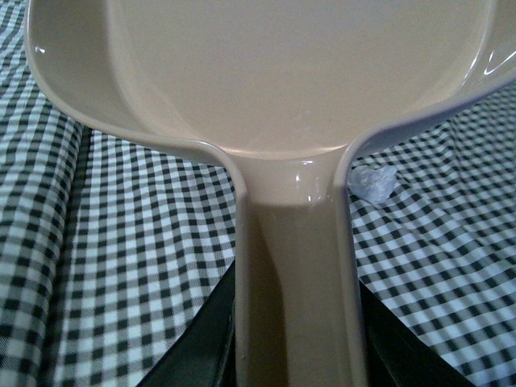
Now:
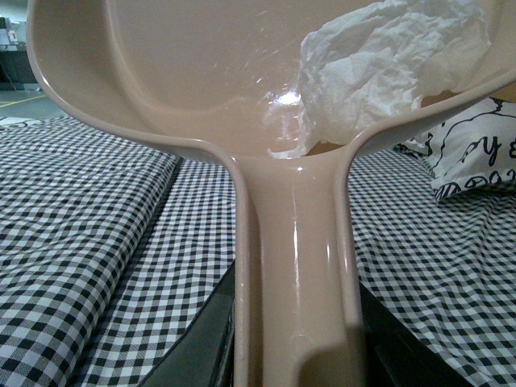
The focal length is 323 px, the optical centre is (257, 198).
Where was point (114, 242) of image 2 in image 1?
[44, 167]
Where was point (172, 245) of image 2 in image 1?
[119, 159]
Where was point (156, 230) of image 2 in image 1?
[92, 142]
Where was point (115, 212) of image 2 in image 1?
[32, 126]
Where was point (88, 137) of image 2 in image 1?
out of view
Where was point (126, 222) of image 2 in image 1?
[53, 137]
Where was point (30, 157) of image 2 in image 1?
out of view
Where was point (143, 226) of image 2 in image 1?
[76, 140]
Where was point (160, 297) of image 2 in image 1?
[125, 225]
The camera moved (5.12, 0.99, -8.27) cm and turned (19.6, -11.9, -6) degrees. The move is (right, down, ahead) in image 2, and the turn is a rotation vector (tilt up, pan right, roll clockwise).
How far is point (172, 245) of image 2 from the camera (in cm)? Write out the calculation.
Match in image 1: (119, 159)
Lens distortion: small
Without the rotation = (119, 159) rotated by (-19.6, 11.9, 6) degrees = (191, 260)
Disparity in x = 191 - 172 = 19 px
Pixels from centre = 191 - 257 = -66 px
Depth = (focal length × move right - pixels from centre × move ahead) / disparity = (323 × 5.12 - (-66) × (-8.27)) / 19 = (1653.76 - 545.82) / 19 = 1107.94 / 19 = 58.3 cm
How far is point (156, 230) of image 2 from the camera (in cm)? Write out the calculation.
Match in image 1: (92, 142)
Lens distortion: small
Without the rotation = (92, 142) rotated by (-19.6, 11.9, 6) degrees = (171, 241)
Disparity in x = 171 - 156 = 15 px
Pixels from centre = 171 - 257 = -86 px
Depth = (focal length × move right - pixels from centre × move ahead) / disparity = (323 × 5.12 - (-86) × (-8.27)) / 15 = (1653.76 - 711.22) / 15 = 942.54 / 15 = 62.8 cm
